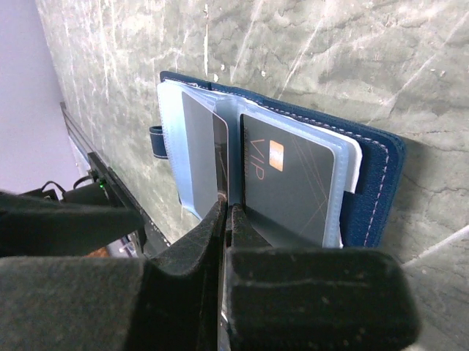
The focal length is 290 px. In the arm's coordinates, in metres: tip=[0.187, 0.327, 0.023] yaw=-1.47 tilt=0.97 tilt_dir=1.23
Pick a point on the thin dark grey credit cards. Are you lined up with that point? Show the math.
Thin dark grey credit cards: pixel (289, 183)
Going straight down, the gripper lands at: (253, 197)
Error right in the image ≈ 0.034 m
Error up in the image ≈ 0.031 m
Image right, in the arm's axes = (cos(yaw), sin(yaw)) = (cos(-1.47), sin(-1.47)) = (0.101, -0.995)
Image up, in the arm's axes = (-sin(yaw), cos(yaw)) = (0.995, 0.101)
Move = error right · image right + error up · image up = 0.034 · (0.101, -0.995) + 0.031 · (0.995, 0.101) = (0.034, -0.031) m
Goal = tip + move = (0.187, 0.327) + (0.034, -0.031) = (0.221, 0.296) m
Distance to move = √(0.034² + (-0.031)²) = 0.046 m
Lined up (within 0.02 m)? 0.046 ≥ 0.02, so no
